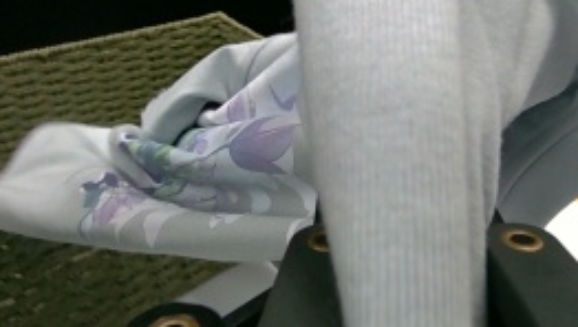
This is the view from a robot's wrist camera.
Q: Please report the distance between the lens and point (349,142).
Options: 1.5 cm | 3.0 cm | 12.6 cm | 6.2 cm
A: 6.2 cm
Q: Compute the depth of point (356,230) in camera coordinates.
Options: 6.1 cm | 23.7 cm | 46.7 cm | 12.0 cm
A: 6.1 cm
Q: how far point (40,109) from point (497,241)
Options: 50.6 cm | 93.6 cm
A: 50.6 cm
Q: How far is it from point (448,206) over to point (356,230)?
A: 1.2 cm
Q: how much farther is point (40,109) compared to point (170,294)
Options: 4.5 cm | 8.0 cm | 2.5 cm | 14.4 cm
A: 14.4 cm
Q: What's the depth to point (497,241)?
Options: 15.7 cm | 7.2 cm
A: 7.2 cm
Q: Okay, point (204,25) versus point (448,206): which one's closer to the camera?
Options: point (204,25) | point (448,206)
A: point (448,206)
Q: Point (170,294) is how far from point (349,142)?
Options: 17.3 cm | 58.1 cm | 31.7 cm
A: 31.7 cm
